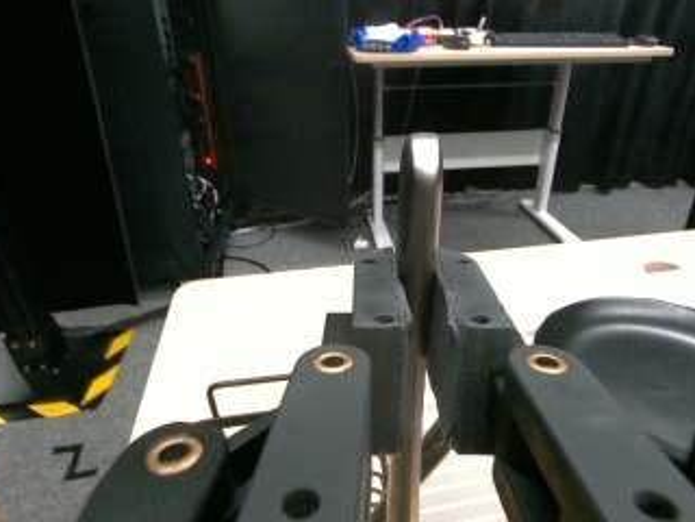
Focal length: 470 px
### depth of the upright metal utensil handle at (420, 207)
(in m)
0.095 meters

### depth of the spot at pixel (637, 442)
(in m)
0.054 meters

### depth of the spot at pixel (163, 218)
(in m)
1.447 meters

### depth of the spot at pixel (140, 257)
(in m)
1.495 meters

